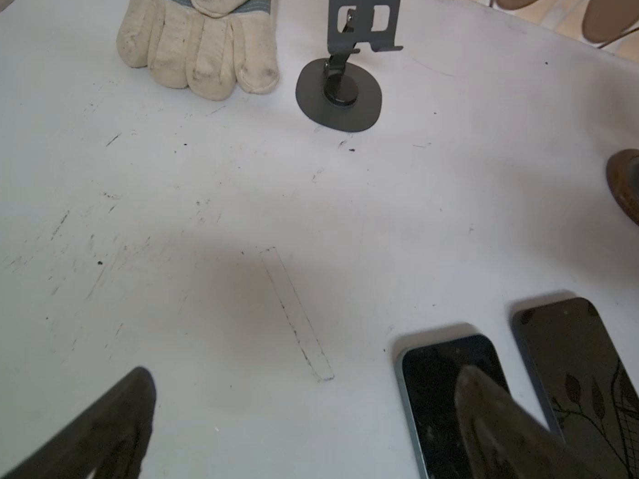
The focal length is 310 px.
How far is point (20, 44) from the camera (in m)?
0.254
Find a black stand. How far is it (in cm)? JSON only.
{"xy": [337, 90], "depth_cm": 28.2}
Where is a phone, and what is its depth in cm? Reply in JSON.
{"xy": [428, 367], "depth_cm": 19.9}
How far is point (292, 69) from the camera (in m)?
0.292
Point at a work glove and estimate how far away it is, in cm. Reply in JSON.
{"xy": [197, 28], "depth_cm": 26.9}
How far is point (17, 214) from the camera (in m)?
0.201
